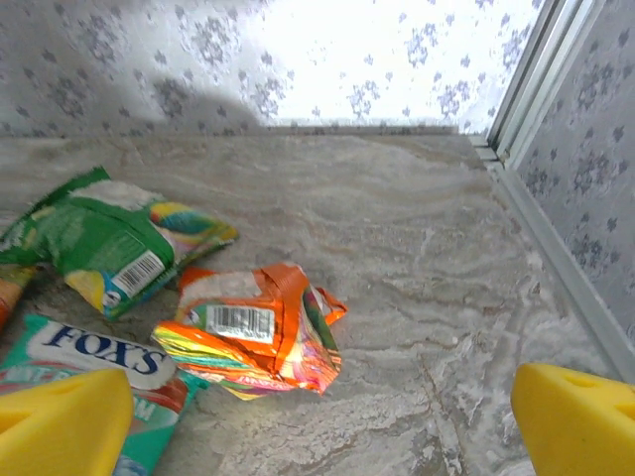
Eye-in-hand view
### Suppose the camera faces due south. Is the green packet @ (109, 238) on the west or east side of the crumpled orange packet @ (253, 332)?
east

### Swinging the camera right or left: which one points it more away from the green packet @ (109, 238)?
right

